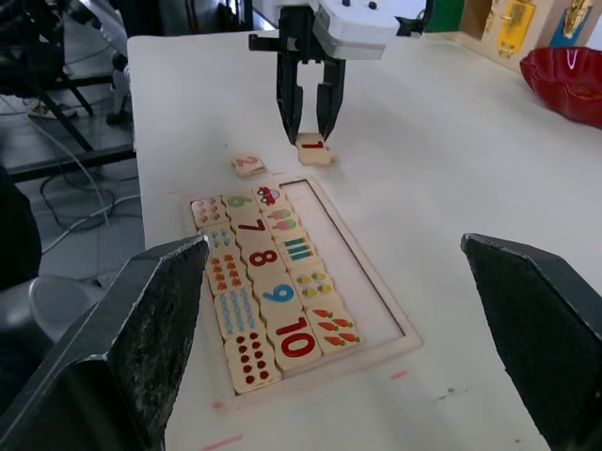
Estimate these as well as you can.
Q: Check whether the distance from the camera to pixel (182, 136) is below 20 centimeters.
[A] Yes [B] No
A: B
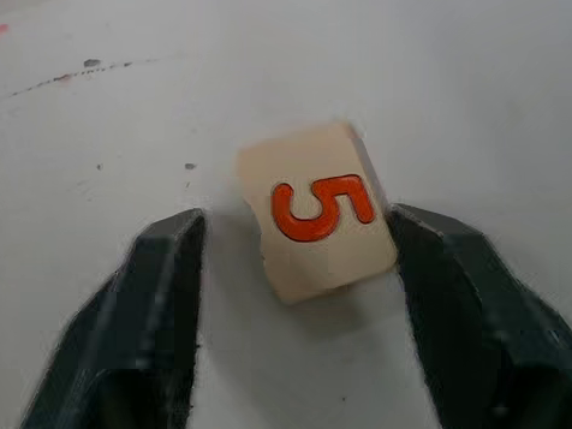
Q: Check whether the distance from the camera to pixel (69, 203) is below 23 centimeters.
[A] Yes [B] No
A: A
